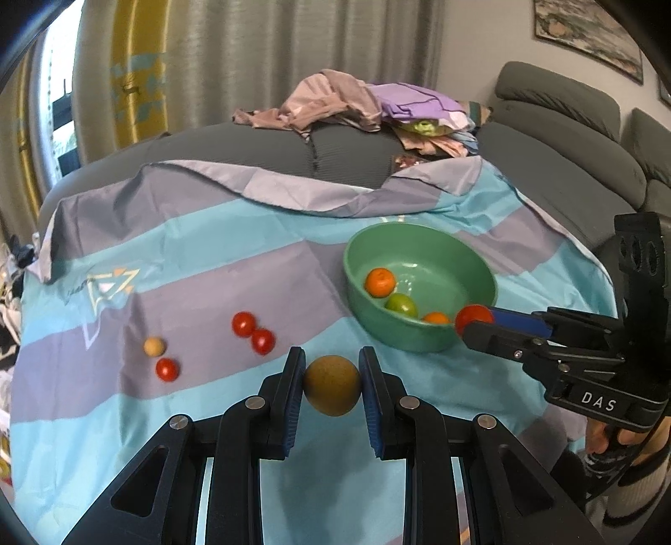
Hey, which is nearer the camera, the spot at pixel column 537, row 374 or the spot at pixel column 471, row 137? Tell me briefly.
It's the spot at pixel column 537, row 374.
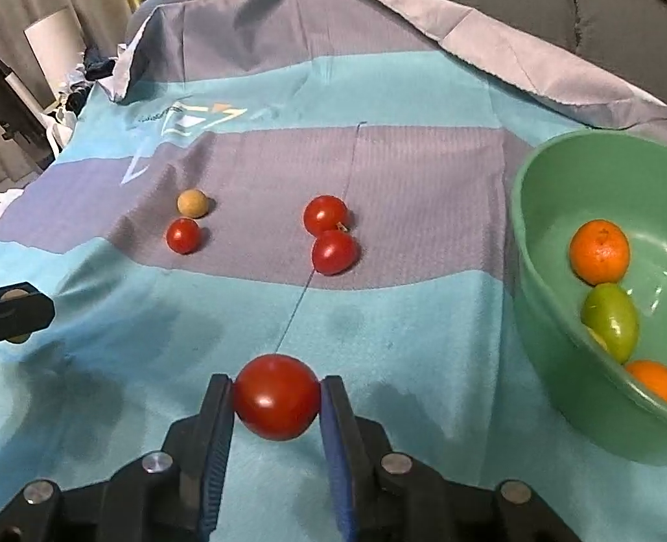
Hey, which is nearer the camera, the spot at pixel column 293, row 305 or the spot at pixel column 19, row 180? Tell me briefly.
It's the spot at pixel column 293, row 305.
